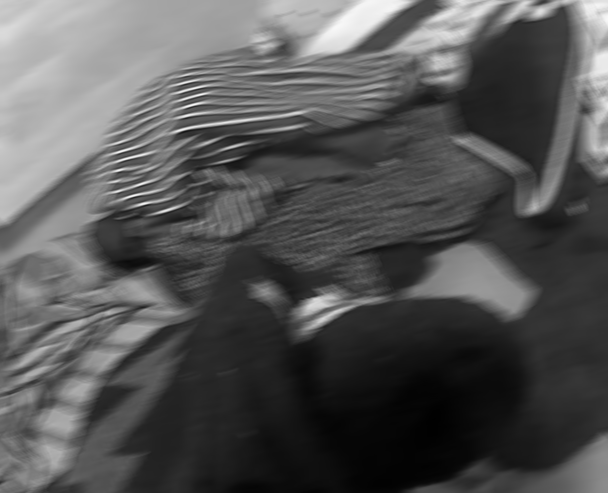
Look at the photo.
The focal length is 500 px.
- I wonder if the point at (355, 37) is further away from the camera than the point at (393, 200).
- yes
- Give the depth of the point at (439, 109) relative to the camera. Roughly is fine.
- approx. 54 centimetres
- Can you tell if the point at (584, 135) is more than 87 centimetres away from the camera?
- no
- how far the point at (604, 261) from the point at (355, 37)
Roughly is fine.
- approx. 41 centimetres
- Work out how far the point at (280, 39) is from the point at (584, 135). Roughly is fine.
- approx. 43 centimetres
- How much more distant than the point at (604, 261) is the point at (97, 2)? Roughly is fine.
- approx. 22 centimetres
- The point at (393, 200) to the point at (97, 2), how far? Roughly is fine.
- approx. 50 centimetres
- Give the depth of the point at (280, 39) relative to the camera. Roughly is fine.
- approx. 67 centimetres
